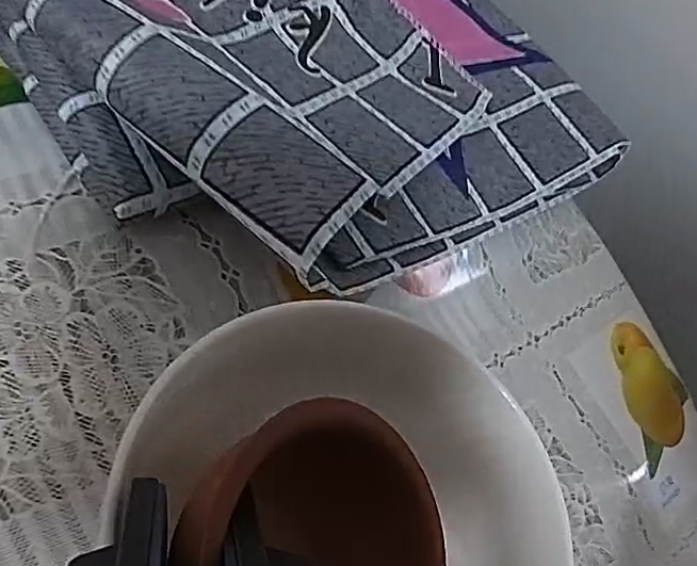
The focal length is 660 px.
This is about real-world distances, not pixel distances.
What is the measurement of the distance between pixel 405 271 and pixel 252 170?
0.086m

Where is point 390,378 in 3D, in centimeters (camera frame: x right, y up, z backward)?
(1.1, -2.5, -17.2)

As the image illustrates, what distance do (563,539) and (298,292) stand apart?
0.382 ft

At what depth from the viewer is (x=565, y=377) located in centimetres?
27.2

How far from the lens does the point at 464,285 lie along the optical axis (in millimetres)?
271

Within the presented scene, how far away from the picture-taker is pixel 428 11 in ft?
1.019

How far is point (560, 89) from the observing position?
12.69 inches

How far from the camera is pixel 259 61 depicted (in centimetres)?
24.0

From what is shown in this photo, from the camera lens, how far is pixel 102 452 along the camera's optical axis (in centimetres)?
16.9

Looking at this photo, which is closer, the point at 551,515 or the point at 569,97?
the point at 551,515

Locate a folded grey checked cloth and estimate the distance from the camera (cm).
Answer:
(305,94), 24.0 cm

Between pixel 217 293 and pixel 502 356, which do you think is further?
pixel 502 356

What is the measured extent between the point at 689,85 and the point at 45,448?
435 mm

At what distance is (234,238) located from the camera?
21.9 centimetres

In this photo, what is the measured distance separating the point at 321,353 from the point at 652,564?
0.194 metres

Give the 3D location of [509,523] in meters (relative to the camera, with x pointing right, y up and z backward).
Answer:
(0.047, -0.064, -0.168)

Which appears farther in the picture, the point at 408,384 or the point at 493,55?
the point at 493,55

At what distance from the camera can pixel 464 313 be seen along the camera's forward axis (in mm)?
263
